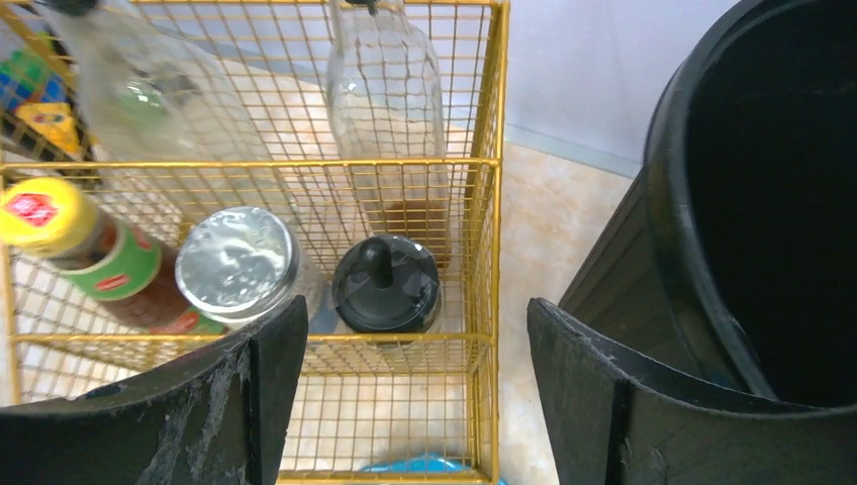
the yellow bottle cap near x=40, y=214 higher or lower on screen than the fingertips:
higher
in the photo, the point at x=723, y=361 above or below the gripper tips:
below
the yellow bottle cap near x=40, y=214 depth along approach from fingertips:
4.2 cm
